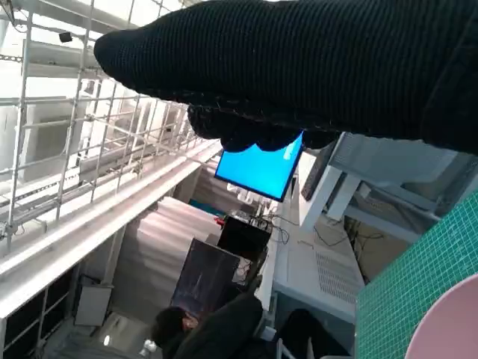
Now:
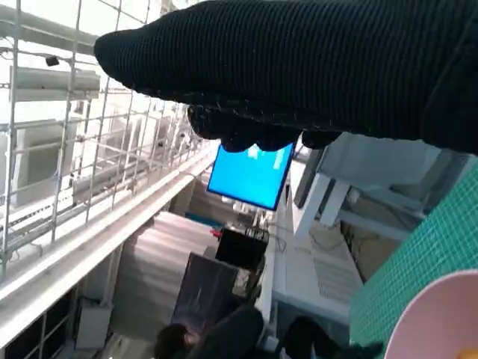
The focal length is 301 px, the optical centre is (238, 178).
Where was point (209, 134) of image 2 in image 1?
on the gripper
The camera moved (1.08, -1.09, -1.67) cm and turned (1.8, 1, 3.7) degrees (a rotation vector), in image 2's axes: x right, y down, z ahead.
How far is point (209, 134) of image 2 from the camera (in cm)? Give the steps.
Same point in image 1: it moves with the camera, so can't triangulate
Depth ≈ 11.2 cm
